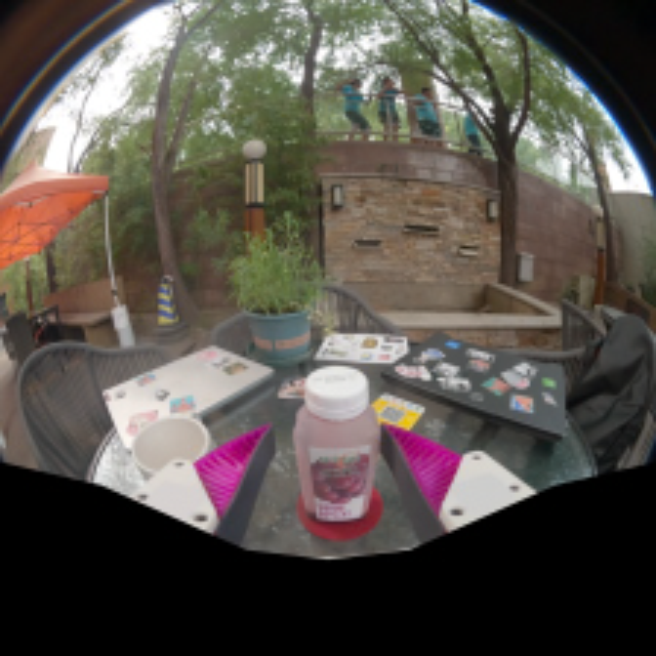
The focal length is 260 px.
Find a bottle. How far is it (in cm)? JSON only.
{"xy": [335, 431], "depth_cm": 14.1}
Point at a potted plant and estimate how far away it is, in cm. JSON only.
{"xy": [276, 282], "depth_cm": 49.8}
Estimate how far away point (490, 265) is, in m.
3.21
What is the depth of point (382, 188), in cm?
296.1
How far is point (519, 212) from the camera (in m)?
2.87
